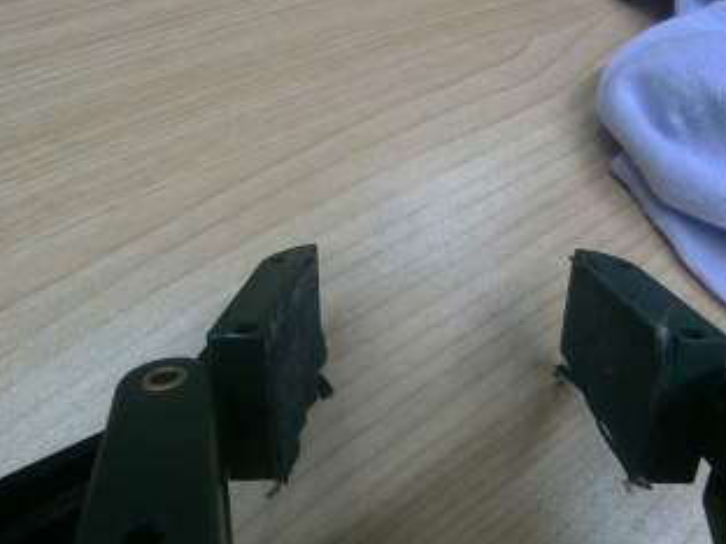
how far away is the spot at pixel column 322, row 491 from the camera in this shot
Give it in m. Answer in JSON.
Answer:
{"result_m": 0.096}
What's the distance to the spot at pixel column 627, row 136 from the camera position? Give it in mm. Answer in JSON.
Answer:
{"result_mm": 128}
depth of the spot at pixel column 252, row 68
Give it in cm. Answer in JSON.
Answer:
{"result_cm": 14.9}
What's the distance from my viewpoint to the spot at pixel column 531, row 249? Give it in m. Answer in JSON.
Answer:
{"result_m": 0.121}
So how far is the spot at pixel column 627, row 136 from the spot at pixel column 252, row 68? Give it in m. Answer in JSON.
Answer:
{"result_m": 0.106}
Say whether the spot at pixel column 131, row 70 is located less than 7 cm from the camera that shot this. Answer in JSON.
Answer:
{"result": false}
